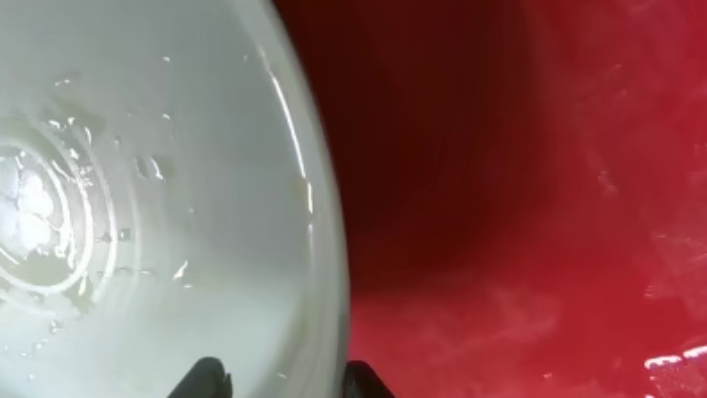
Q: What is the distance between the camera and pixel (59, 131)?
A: 0.120 m
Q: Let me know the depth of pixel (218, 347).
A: 0.123 m
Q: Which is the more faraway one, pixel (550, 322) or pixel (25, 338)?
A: Pixel (25, 338)
